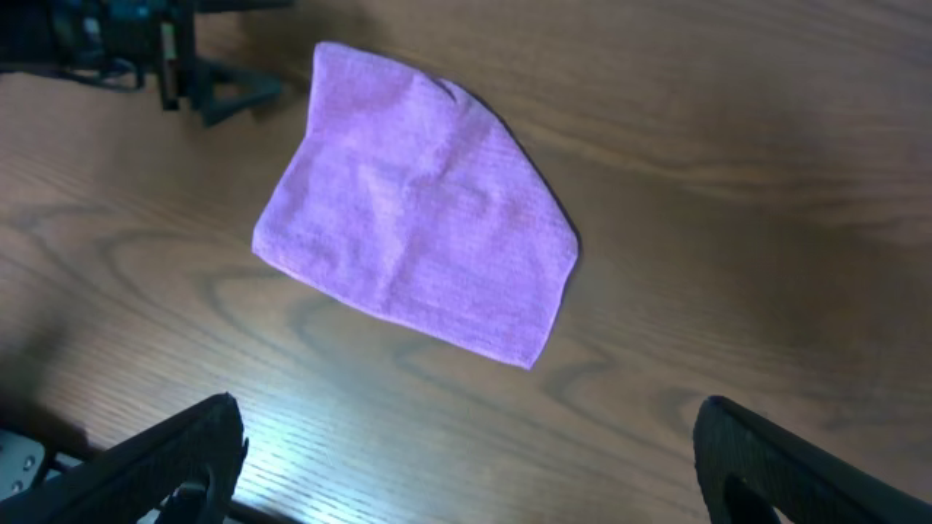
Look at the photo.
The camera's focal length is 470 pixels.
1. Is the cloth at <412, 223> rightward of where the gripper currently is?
no
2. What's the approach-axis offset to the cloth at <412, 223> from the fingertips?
0.337 metres
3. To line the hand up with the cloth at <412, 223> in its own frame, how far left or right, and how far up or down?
left: 0.047 metres, then down: 0.079 metres
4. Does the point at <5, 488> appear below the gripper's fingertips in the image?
yes
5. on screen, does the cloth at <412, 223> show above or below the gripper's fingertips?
above
